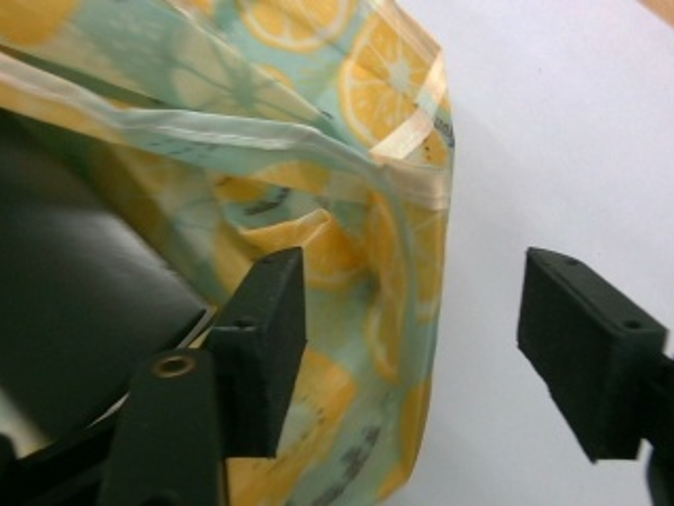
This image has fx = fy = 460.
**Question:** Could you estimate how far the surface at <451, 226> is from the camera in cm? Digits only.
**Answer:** 21.4

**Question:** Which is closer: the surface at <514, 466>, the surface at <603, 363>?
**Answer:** surface at <603, 363>

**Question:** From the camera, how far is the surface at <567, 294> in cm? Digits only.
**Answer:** 8.0

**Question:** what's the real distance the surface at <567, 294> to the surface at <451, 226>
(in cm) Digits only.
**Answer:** 13.6

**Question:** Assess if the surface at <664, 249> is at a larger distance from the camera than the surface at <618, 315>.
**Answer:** Yes.

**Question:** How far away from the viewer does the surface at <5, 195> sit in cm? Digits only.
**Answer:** 13.7

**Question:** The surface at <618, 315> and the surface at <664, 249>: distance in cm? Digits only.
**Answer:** 19.7

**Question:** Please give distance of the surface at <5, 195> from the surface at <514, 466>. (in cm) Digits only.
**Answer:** 19.8

